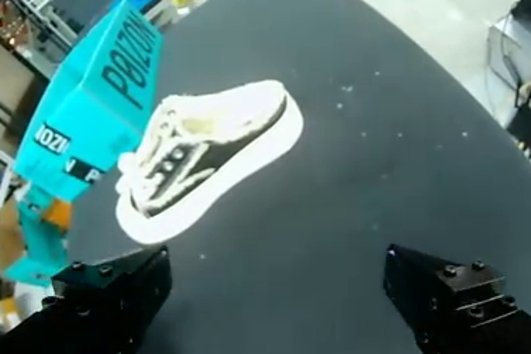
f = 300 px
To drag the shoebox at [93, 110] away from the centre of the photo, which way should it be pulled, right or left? left
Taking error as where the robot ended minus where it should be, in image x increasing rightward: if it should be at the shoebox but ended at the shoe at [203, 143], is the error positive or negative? positive
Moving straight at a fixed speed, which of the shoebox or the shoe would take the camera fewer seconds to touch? the shoe
